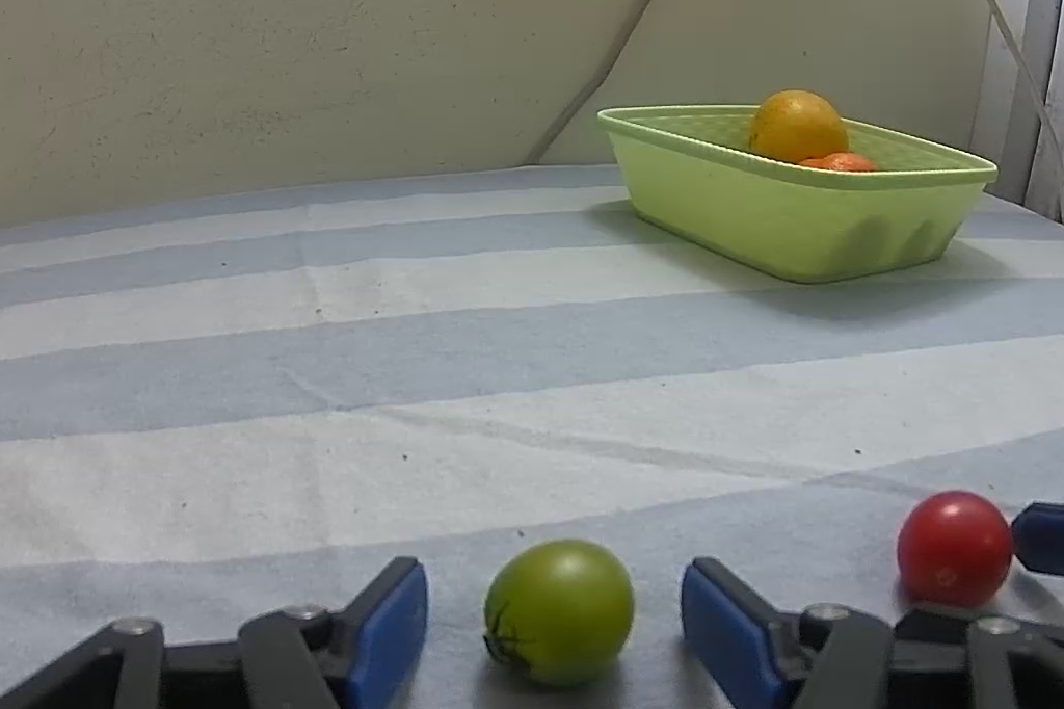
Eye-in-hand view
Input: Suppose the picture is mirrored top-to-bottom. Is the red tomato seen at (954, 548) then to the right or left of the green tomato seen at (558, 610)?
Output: right
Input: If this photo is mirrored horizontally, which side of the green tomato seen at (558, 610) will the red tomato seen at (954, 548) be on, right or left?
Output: left
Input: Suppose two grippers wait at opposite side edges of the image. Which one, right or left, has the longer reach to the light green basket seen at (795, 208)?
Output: left
